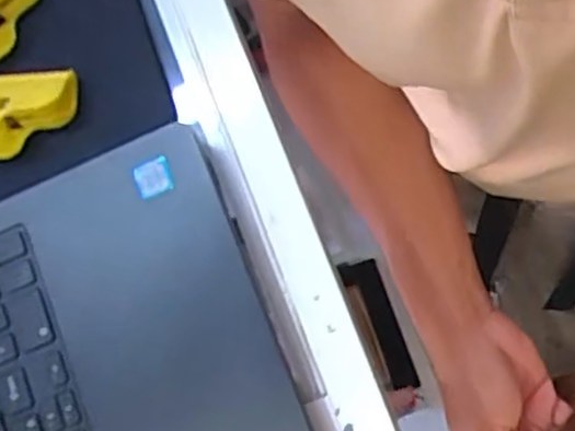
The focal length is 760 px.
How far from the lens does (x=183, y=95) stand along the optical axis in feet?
1.413

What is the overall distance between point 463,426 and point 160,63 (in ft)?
0.965

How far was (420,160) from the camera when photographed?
0.506m

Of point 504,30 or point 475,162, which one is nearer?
point 504,30

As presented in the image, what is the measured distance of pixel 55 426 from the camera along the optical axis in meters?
0.383

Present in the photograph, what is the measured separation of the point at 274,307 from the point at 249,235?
0.133 ft

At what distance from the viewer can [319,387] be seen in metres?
0.380

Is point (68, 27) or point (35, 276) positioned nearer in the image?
point (35, 276)

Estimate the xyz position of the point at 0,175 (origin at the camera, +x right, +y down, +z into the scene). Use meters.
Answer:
(-0.159, -0.022, 0.442)

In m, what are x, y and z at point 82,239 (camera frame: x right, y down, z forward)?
(-0.107, 0.013, 0.411)

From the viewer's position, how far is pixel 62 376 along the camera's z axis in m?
0.388

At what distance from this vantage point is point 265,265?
1.300 ft

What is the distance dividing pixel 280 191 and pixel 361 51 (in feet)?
0.293

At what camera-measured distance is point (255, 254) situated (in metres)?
0.398

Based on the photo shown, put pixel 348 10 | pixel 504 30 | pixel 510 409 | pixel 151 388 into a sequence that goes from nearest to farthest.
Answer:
pixel 504 30
pixel 348 10
pixel 151 388
pixel 510 409

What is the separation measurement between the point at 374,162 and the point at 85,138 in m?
0.183

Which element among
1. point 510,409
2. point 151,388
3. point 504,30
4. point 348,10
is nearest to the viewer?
point 504,30

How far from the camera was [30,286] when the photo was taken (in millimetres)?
403

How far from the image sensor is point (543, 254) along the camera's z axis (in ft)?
4.388

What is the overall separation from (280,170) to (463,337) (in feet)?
0.600

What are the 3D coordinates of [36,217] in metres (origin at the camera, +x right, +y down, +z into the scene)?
(-0.131, 0.001, 0.414)

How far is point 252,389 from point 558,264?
109.4 cm

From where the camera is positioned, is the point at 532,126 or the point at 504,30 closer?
the point at 504,30
